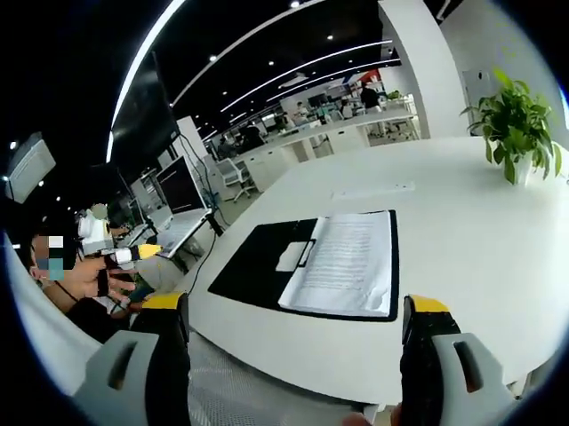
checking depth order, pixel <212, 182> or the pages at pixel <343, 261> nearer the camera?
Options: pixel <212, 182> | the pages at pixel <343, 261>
the pages at pixel <343, 261>
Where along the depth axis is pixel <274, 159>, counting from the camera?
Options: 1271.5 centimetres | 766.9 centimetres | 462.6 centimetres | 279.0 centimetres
279.0 centimetres
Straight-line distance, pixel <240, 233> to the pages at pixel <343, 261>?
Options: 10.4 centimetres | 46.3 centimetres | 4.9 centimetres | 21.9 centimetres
46.3 centimetres
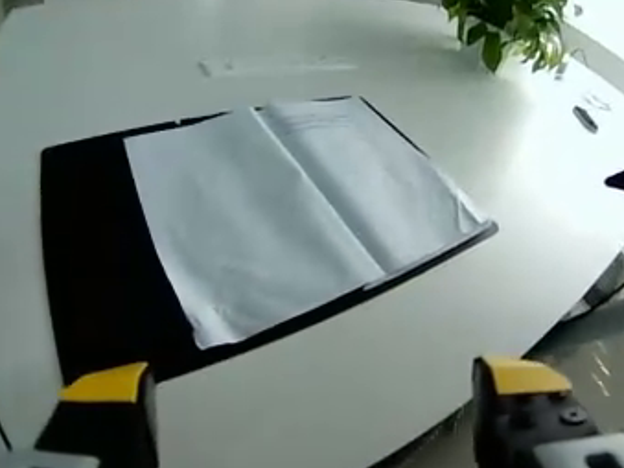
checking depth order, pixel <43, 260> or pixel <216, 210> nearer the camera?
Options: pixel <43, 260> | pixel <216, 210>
pixel <43, 260>
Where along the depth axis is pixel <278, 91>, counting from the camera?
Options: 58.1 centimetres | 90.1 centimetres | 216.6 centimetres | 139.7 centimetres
58.1 centimetres
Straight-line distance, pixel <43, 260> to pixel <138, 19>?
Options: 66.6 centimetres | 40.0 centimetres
66.6 centimetres
